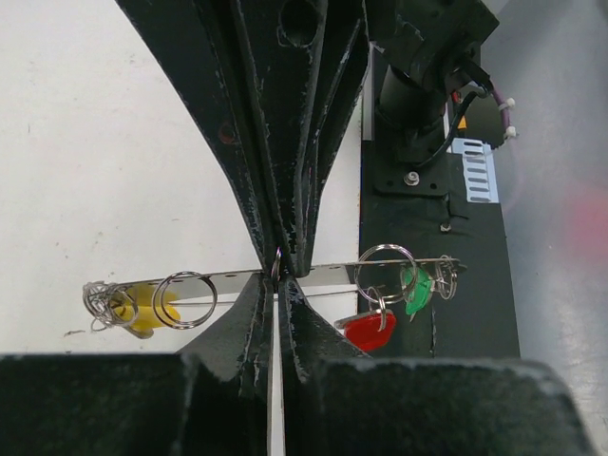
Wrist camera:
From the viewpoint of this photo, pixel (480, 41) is 31.9 cm away.
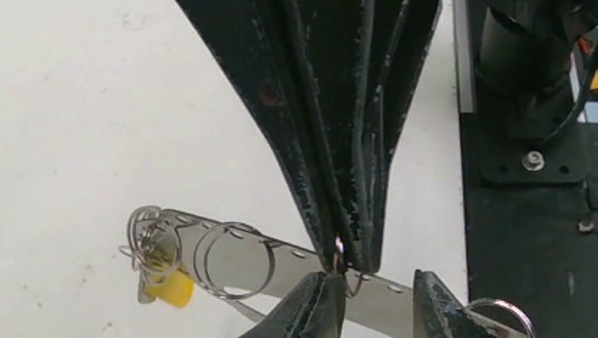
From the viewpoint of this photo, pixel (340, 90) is 12.8 cm away.
